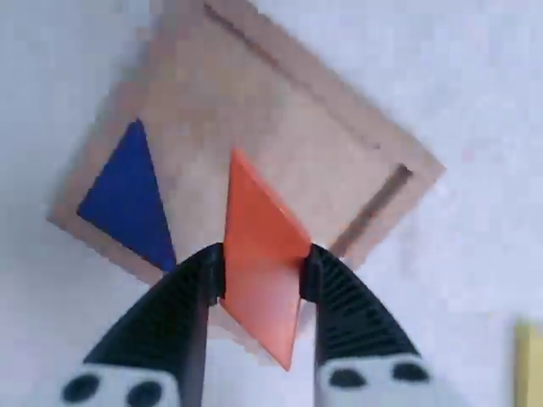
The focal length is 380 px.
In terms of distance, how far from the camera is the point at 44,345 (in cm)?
18.8

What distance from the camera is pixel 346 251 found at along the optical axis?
0.17 meters

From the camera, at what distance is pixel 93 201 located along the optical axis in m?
0.16

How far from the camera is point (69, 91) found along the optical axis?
0.15 metres

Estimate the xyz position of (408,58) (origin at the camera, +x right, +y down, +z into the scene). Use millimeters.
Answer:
(48, -55, 145)

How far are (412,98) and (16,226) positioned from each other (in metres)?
0.18

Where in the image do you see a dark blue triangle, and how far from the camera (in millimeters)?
[128, 199], 160 millimeters

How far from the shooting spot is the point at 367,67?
146 mm

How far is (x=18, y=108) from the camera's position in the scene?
153mm

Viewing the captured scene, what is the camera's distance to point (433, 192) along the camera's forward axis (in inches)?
6.36

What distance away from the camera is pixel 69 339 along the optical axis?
186mm

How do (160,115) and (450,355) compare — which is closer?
(160,115)

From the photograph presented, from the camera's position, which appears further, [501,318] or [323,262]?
[501,318]

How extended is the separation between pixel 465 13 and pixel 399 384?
13.2cm

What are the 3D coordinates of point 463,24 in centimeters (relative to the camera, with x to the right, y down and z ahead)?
(6.7, -6.6, 14.1)

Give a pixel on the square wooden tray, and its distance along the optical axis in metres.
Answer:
(255, 111), 0.151 metres

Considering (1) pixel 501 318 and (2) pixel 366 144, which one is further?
(1) pixel 501 318

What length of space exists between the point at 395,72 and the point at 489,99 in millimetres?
39

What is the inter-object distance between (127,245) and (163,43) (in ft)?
0.28
